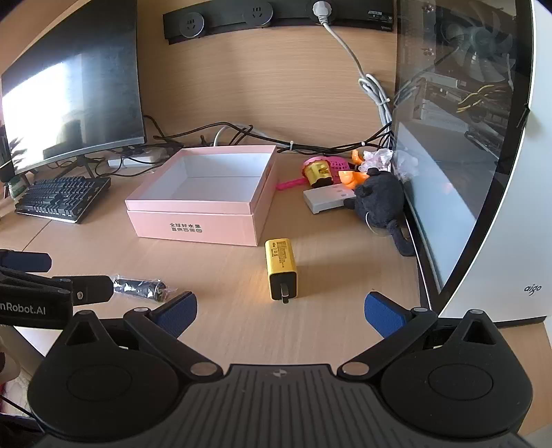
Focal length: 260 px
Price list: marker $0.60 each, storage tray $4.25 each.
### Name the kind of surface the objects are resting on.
A light wooden desk

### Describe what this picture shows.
A robot's view of a cluttered desk with a pink and white bin, a yellow and black object, a monitor, a keyboard and a pile of colorful items near the back.

### What's the distance from my viewpoint to the black plush at <380, 203> (mm)? Return JSON.
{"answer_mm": 326}

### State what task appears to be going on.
The robot seems to be getting ready to pick up small objects from the desk, perhaps to put them in the bin.

### What is the distance between the camera and the PC case at <500, 207> (mm)? Return JSON.
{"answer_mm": 122}

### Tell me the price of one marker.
One marker costs $0.60.

### Tell me which of the object at <281, 267> and the object at <328, 198> sits nearer to the lens. Return JSON.
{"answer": "object at <281, 267>"}

